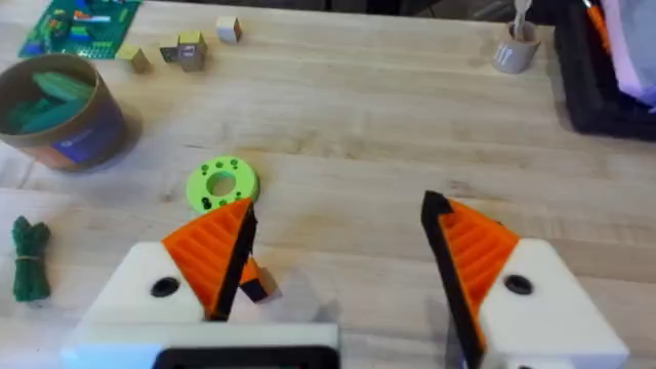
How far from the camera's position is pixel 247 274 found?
40.3cm

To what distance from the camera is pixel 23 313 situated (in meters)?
0.430

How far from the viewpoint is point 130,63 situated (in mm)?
596

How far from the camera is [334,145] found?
1.787 ft

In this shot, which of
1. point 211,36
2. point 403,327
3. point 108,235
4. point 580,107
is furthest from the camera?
point 211,36

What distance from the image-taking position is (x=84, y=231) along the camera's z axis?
48.0cm

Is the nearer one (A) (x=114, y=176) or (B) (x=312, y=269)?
(B) (x=312, y=269)

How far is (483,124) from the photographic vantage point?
1.849 ft

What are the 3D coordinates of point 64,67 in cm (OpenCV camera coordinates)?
(-36.5, -15.3, 50.9)

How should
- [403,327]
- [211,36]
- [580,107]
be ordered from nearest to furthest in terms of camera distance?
[403,327], [580,107], [211,36]

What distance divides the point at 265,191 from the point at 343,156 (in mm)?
120

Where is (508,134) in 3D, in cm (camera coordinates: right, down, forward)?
(26.0, -6.6, 55.4)

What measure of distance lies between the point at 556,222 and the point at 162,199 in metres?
0.517

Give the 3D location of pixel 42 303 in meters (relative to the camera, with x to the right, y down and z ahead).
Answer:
(-0.336, 0.145, 0.434)

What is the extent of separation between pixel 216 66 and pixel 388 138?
314 mm

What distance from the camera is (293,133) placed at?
1.822 ft

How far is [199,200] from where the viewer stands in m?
0.479

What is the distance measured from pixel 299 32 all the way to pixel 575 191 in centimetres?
50.2

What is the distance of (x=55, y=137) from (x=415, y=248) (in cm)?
45.3

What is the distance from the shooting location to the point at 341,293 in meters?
0.440

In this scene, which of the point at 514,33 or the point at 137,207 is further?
the point at 514,33

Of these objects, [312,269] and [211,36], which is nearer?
[312,269]

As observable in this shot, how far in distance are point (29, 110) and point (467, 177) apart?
598mm
